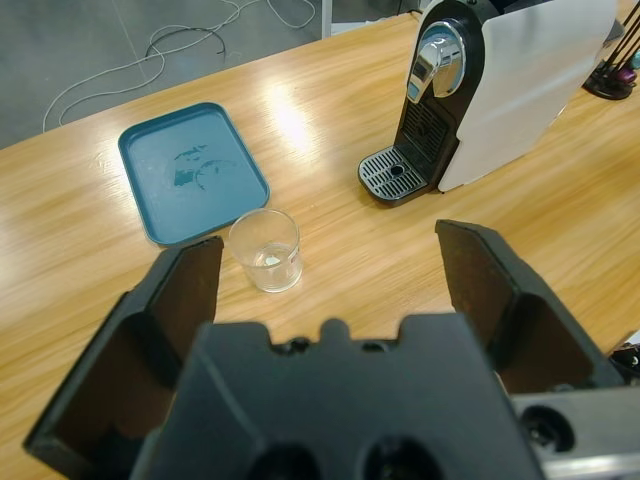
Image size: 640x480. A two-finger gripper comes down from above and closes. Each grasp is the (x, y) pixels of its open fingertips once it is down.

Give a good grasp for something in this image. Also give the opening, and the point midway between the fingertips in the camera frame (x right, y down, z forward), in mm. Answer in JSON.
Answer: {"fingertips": [[229, 260], [303, 234]], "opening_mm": 90, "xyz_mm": [-70, -14, 348]}

